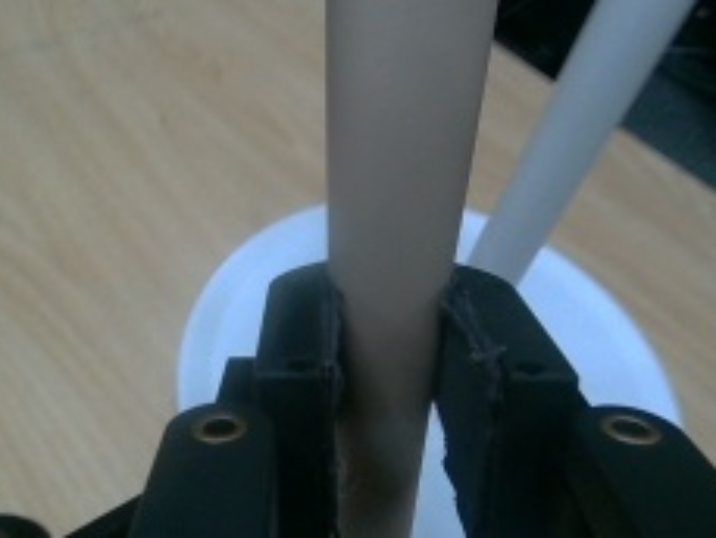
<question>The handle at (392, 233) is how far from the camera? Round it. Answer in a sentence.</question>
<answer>The depth of the handle at (392, 233) is 3 inches.</answer>
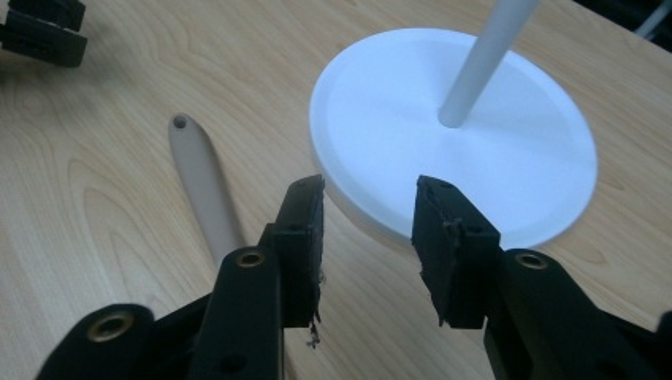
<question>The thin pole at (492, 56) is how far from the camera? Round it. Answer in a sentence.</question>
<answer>The depth of the thin pole at (492, 56) is 8 inches.</answer>
